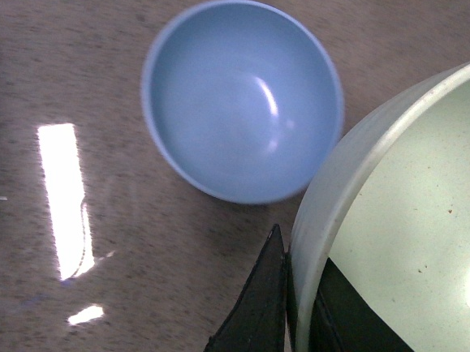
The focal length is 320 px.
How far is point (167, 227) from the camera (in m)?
0.230
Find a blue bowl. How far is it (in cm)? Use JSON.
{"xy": [240, 86], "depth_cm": 25.6}
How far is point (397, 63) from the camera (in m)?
0.319
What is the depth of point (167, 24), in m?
0.252
